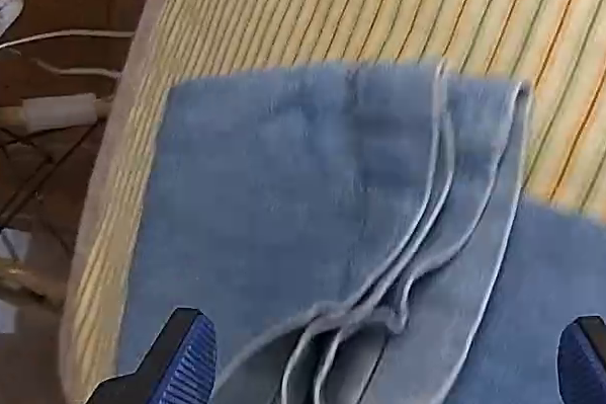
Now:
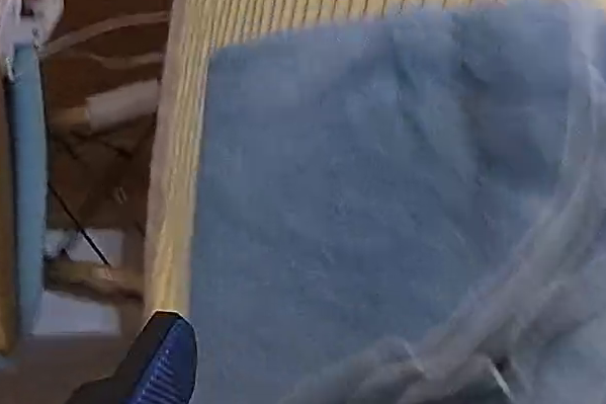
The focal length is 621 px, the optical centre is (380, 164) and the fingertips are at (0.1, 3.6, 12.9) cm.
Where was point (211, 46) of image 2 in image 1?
[172, 80]
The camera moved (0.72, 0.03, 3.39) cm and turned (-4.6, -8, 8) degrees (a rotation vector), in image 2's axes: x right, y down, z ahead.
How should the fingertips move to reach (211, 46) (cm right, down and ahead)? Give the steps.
Match in image 1: (172, 80)
Lens distortion: too large to triangulate
Depth ≈ 26.6 cm
Right of the camera ≈ -7.5 cm
Down from the camera ≈ -5.2 cm
From the fingertips = (right, down, depth) - fingertips = (-7.5, -5.2, 26.6) - (0.1, 3.6, 12.9) = (-7.6, -8.8, 13.7) cm
Between the fingers? no
